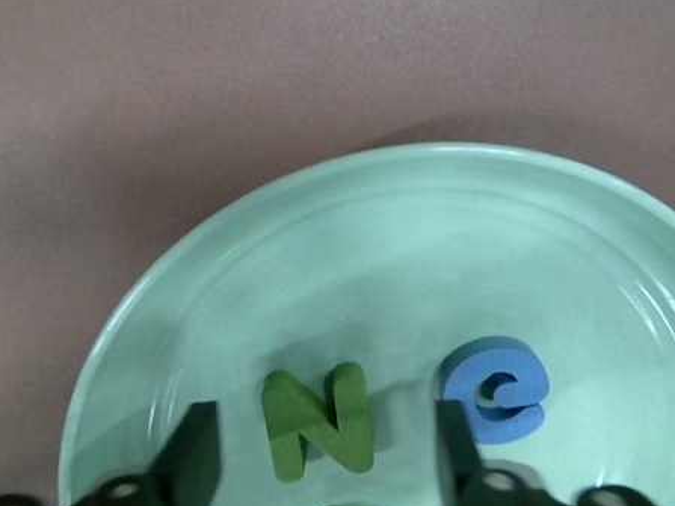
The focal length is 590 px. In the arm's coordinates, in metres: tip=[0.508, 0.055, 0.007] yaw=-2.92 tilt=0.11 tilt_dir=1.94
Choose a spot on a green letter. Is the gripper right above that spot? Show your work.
Green letter: at (298, 419)
Where the gripper would land: (326, 422)
Offset right in the picture ≈ -0.008 m
Offset up in the picture ≈ 0.001 m
Picture right, in the arm's axes = (cos(yaw), sin(yaw)) = (cos(-2.92), sin(-2.92)) = (-0.976, -0.220)
Picture up, in the arm's axes = (-sin(yaw), cos(yaw)) = (0.220, -0.976)
Move = offset right * picture right + offset up * picture up = -0.008 * (-0.976, -0.220) + 0.001 * (0.220, -0.976) = (0.008, 0.001) m
New position = tip + move = (0.508, 0.055) + (0.008, 0.001) = (0.516, 0.056) m
Distance to move = sqrt(0.008^2 + 0.001^2) = 0.008 m
Lined up (within 0.02 m)? 0.008 < 0.02, so yes
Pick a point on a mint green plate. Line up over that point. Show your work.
Mint green plate: at (385, 257)
Where the gripper would land: (326, 422)
Offset right in the picture ≈ 0.018 m
Offset up in the picture ≈ 0.046 m
Picture right, in the arm's axes = (cos(yaw), sin(yaw)) = (cos(-2.92), sin(-2.92)) = (-0.976, -0.220)
Picture up, in the arm's axes = (-sin(yaw), cos(yaw)) = (0.220, -0.976)
Move = offset right * picture right + offset up * picture up = 0.018 * (-0.976, -0.220) + 0.046 * (0.220, -0.976) = (-0.007, -0.049) m
New position = tip + move = (0.508, 0.055) + (-0.007, -0.049) = (0.501, 0.006) m
Distance to move = sqrt((-0.007)^2 + (-0.049)^2) = 0.049 m
Already lined up (within 0.02 m)? 0.049 >= 0.02, so no
